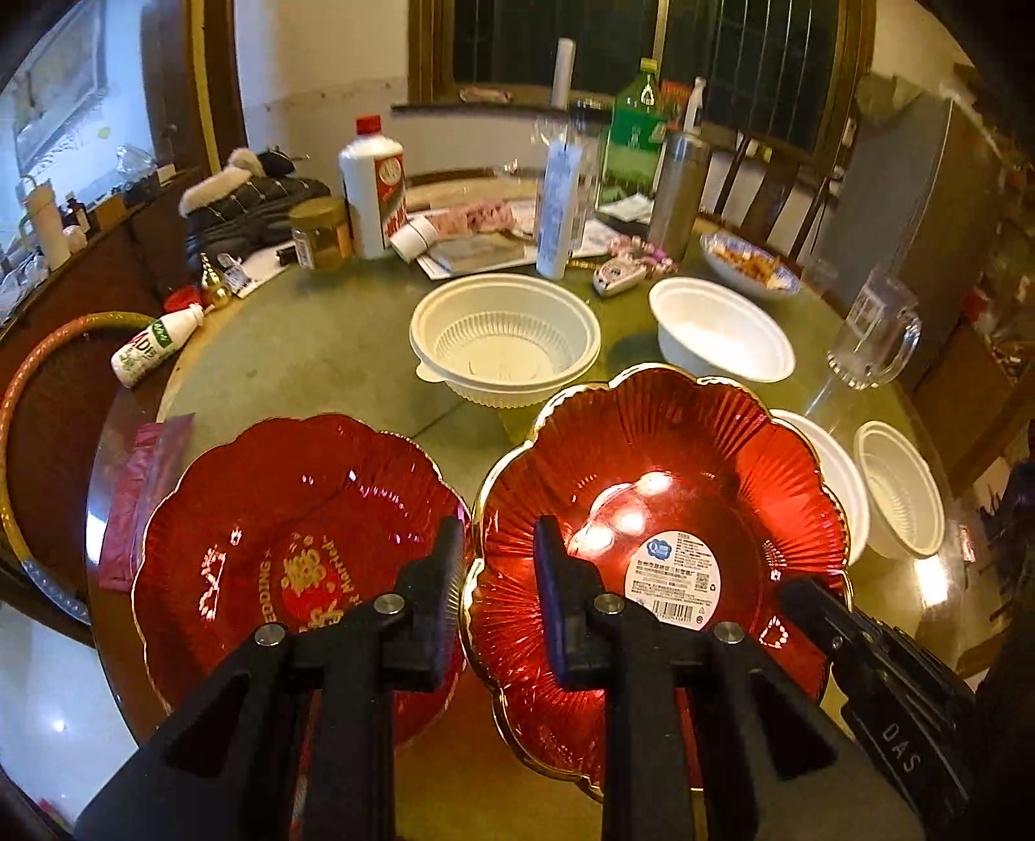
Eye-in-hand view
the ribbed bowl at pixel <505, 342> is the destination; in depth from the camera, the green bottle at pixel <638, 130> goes closer
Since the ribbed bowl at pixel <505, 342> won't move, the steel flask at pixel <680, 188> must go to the left in the image to meet it.
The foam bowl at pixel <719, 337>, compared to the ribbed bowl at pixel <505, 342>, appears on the right side in the image.
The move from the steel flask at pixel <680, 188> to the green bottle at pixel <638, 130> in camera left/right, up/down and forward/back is 0.1 cm to the left, 19.8 cm up and 9.8 cm forward.
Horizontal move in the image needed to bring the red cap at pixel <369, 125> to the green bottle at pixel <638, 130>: right.
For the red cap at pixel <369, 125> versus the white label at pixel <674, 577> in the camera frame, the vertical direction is up.
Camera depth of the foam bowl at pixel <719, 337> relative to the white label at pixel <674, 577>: farther.
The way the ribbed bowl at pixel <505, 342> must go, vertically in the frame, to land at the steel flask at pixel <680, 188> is up.
